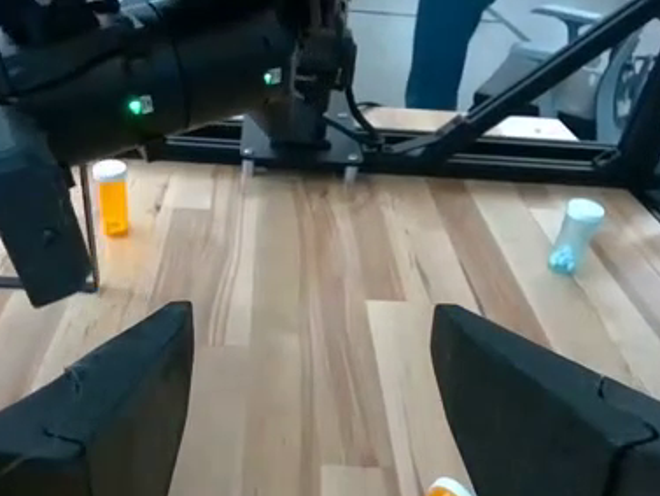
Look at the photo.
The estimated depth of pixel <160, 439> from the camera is 8.1 centimetres.
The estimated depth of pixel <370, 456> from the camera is 33.8 centimetres.
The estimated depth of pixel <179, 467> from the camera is 31.4 centimetres.
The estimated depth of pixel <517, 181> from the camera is 64.1 centimetres.
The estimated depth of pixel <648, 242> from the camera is 57.1 centimetres.
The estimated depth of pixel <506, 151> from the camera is 66.2 centimetres.
